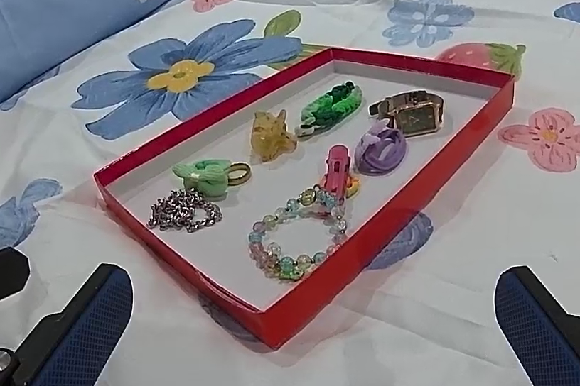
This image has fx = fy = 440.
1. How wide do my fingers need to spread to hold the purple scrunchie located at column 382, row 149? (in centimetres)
3.4
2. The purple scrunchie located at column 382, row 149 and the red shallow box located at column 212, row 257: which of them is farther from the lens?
purple scrunchie
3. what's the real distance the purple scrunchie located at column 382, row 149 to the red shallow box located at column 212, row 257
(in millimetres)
141
